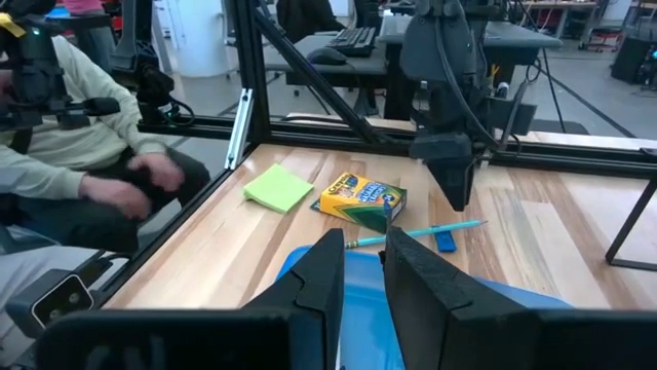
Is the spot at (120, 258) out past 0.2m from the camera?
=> yes
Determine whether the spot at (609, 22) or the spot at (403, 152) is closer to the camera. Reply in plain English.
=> Looks like the spot at (403, 152).
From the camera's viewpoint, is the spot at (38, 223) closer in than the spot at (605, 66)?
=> yes
